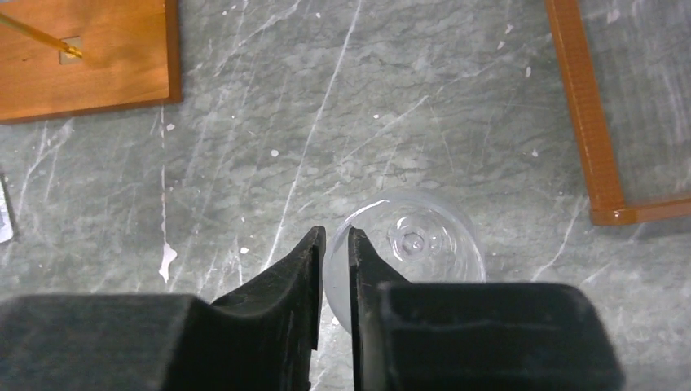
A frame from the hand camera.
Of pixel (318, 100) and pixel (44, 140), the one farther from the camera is pixel (44, 140).
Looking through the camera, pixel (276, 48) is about 32.5 cm away.
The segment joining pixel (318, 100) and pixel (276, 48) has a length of 6.4 cm.
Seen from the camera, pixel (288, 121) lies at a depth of 32.2 cm.
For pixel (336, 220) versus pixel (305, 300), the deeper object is pixel (336, 220).
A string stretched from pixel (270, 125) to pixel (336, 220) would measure 10.7 cm.
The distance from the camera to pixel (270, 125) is 32.5 cm.
